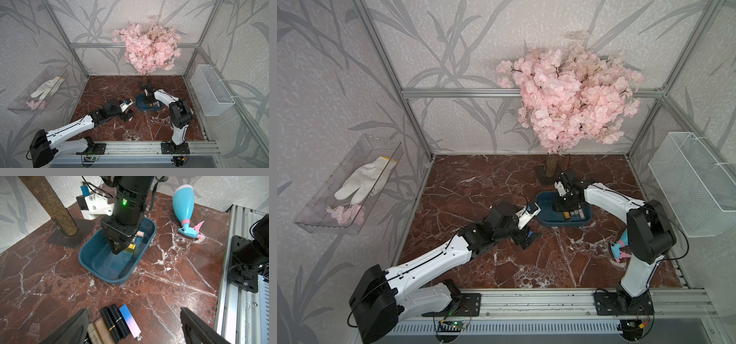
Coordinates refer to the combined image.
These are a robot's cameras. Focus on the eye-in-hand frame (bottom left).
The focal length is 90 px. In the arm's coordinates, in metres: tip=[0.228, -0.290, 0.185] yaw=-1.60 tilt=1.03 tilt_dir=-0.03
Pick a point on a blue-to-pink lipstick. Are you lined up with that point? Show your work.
Blue-to-pink lipstick: pixel (129, 321)
Where the gripper would land if it went straight down: (134, 318)
Gap right in the image ~ -0.012 m
Gap up in the image ~ -0.006 m
Image right, in the arm's axes = (cos(yaw), sin(yaw)) = (cos(-1.60), sin(-1.60)) = (-0.029, -1.000)
Image up, in the arm's axes = (-sin(yaw), cos(yaw)) = (1.000, -0.029)
Move = gap right * image right + gap up * image up = -0.012 * (-0.029, -1.000) + (-0.006) * (1.000, -0.029) = (-0.006, 0.012) m
Target = tip + move = (0.228, -0.290) + (-0.006, 0.012) = (0.222, -0.278) m
Length of the move = sqrt((-0.006)**2 + 0.012**2) = 0.013 m
Lined up (within 0.02 m)? 0.013 < 0.02, so yes
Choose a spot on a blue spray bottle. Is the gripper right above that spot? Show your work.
Blue spray bottle: pixel (184, 205)
Where the gripper would land if it went straight down: (134, 318)
Gap right in the image ~ 0.205 m
Gap up in the image ~ 0.363 m
Image right, in the arm's axes = (cos(yaw), sin(yaw)) = (cos(-1.60), sin(-1.60)) = (-0.029, -1.000)
Image up, in the arm's axes = (-sin(yaw), cos(yaw)) = (1.000, -0.029)
Move = gap right * image right + gap up * image up = 0.205 * (-0.029, -1.000) + 0.363 * (1.000, -0.029) = (0.357, -0.216) m
Target = tip + move = (0.228, -0.290) + (0.357, -0.216) = (0.585, -0.506) m
Length of the move = sqrt(0.357**2 + (-0.216)**2) = 0.417 m
Lined up (within 0.02 m)? 0.417 >= 0.02, so no
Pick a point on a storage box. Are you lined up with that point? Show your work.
Storage box: pixel (101, 261)
Where the gripper would land if it went straight down: (134, 318)
Gap right in the image ~ -0.111 m
Gap up in the image ~ 0.158 m
Image right, in the arm's axes = (cos(yaw), sin(yaw)) = (cos(-1.60), sin(-1.60)) = (-0.029, -1.000)
Image up, in the arm's axes = (-sin(yaw), cos(yaw)) = (1.000, -0.029)
Move = gap right * image right + gap up * image up = -0.111 * (-0.029, -1.000) + 0.158 * (1.000, -0.029) = (0.161, 0.106) m
Target = tip + move = (0.228, -0.290) + (0.161, 0.106) = (0.389, -0.184) m
Length of the move = sqrt(0.161**2 + 0.106**2) = 0.193 m
Lined up (within 0.02 m)? 0.193 >= 0.02, so no
